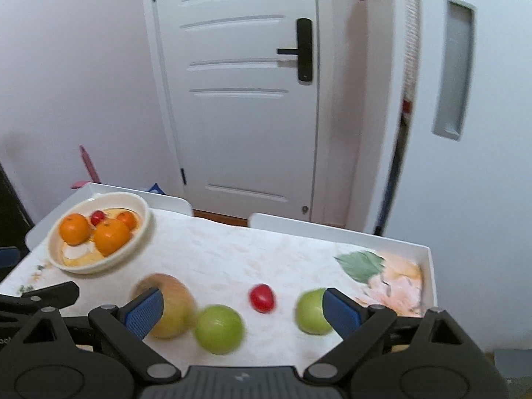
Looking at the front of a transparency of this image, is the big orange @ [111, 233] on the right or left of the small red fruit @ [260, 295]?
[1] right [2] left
[2] left
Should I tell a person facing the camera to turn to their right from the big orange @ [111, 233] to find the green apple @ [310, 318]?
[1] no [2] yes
[1] no
